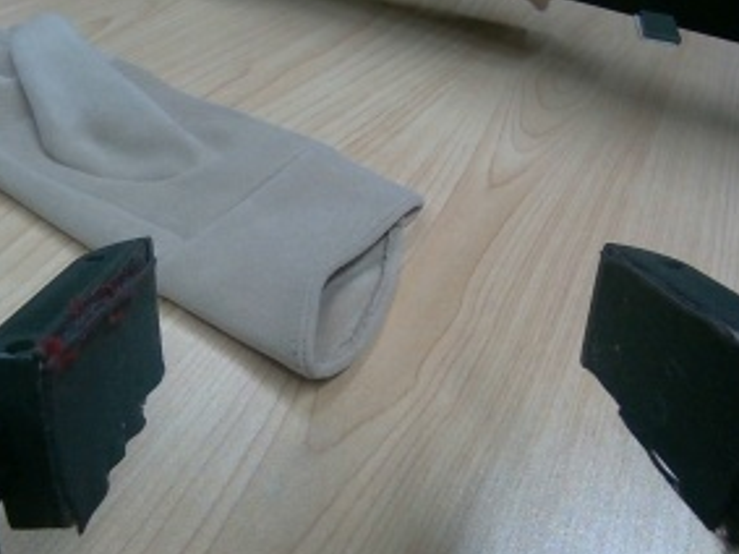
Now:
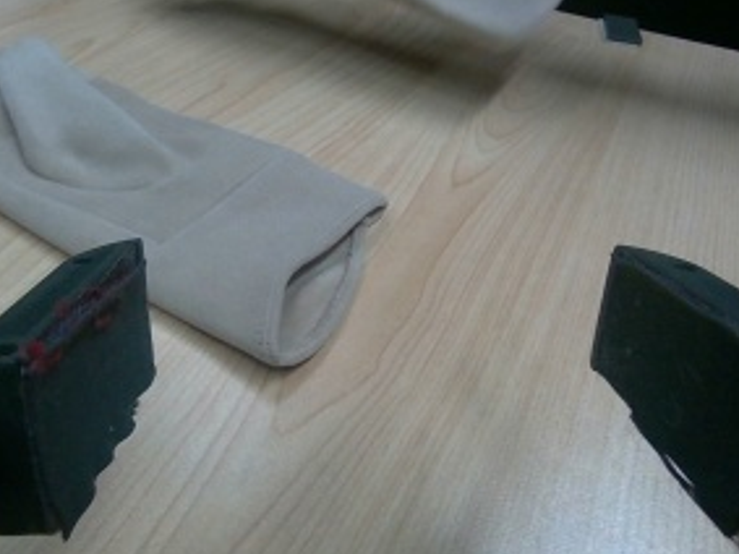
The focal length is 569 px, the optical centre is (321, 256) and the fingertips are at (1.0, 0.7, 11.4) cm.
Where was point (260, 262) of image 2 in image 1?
[292, 263]
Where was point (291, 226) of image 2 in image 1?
[323, 225]
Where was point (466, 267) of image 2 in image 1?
[506, 275]
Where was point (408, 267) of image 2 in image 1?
[446, 273]
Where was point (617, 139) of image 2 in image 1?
[658, 144]
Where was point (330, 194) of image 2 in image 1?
[364, 192]
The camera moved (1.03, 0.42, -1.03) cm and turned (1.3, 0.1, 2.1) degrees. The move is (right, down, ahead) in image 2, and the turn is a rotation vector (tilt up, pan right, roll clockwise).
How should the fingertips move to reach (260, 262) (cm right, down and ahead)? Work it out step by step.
In image 1: (292, 263)
Lens distortion: small
Without the rotation = (292, 263) rotated by (-1.3, -0.1, -2.1) degrees = (292, 277)
Disparity in x = 292 - 260 = 32 px
Pixels from centre = 292 - 321 = -29 px
Depth = (focal length · move right - pixels from centre · move ahead) / disparity = (569 · 1.03 - (-29) · (-1.03)) / 32 = (586.07 - 29.87) / 32 = 556.2 / 32 = 17.4 cm
Right of the camera = (x - centre x) · depth / focal length = (260 - 321) · 17.4 / 569 = -1.9 cm
Down from the camera = (y - centre y) · depth / focal length = (262 - 256) · 17.4 / 569 = 0.2 cm
From the fingertips = (right, down, depth) - fingertips = (-1.9, 0.2, 17.4) - (1.0, 0.7, 11.4) = (-2.9, -0.5, 6.0) cm
Is that point where the fingertips would close? no
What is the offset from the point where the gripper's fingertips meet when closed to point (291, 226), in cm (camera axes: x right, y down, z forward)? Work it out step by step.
In image 1: (323, 225)
Lens distortion: small
Without the rotation = (323, 225) rotated by (-1.3, -0.1, -2.1) degrees = (321, 238)
Disparity in x = 321 - 291 = 30 px
Pixels from centre = 321 - 321 = 0 px
Depth = (focal length · move right - pixels from centre · move ahead) / disparity = (569 · 1.03 - 0 · (-1.03)) / 30 = (586.07 - 0) / 30 = 586.07 / 30 = 19.5 cm
Right of the camera = (x - centre x) · depth / focal length = (291 - 321) · 19.5 / 569 = -1.0 cm
Down from the camera = (y - centre y) · depth / focal length = (226 - 256) · 19.5 / 569 = -1.0 cm
From the fingertips = (right, down, depth) - fingertips = (-1.0, -1.0, 19.5) - (1.0, 0.7, 11.4) = (-2.0, -1.7, 8.1) cm
Is that point where the fingertips would close? no
